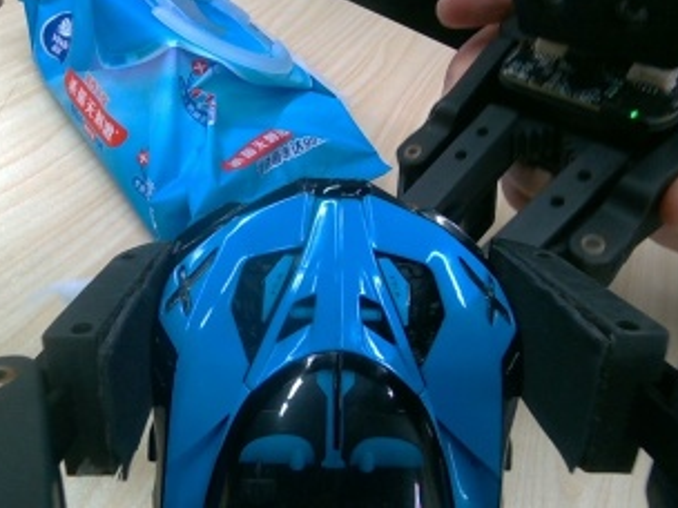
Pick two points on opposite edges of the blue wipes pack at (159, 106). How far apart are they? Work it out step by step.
Physical size ≈ 10.7 cm
Edges: (95, 152), (262, 34)
Size in the image = √((262 − 95)² + (152 − 34)²) = 204 px
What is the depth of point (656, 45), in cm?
11.3
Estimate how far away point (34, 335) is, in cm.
19.2
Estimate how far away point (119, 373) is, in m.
0.07
